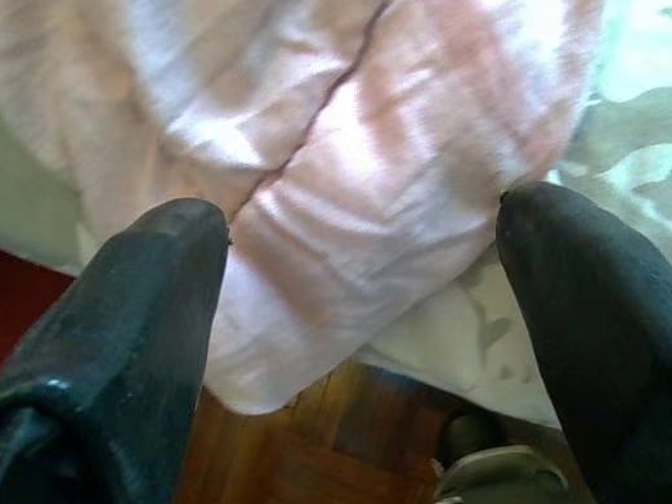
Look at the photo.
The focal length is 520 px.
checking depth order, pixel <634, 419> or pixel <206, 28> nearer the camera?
Depth-wise, of pixel <634, 419> and pixel <206, 28>, the nearer is pixel <634, 419>.
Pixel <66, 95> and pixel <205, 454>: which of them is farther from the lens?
When pixel <66, 95> and pixel <205, 454> are compared by camera distance, the farther is pixel <205, 454>.
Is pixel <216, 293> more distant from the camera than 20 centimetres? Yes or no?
no
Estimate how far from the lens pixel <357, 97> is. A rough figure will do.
Relative to the camera, pixel <357, 97> sits at a depth of 10 centimetres.
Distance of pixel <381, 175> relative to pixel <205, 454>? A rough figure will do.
distance from pixel <205, 454> to pixel <381, 175> is roughly 58 centimetres
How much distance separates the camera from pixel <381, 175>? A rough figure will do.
The distance between the camera and pixel <381, 175> comes out to 10 centimetres.
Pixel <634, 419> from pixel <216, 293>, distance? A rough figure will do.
The direct distance between pixel <634, 419> and pixel <216, 293> works out to 7 centimetres.
